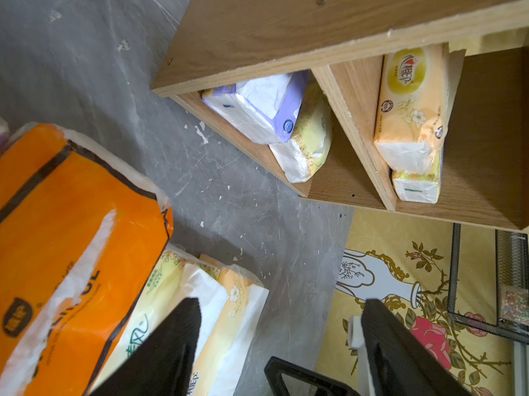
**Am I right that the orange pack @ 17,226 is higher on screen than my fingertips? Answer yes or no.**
Yes.

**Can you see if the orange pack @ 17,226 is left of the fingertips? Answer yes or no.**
Yes.

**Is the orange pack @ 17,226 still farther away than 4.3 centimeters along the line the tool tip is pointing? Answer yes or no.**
No.

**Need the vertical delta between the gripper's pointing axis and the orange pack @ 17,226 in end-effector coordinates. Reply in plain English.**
Nudge it 2.4 centimeters up.

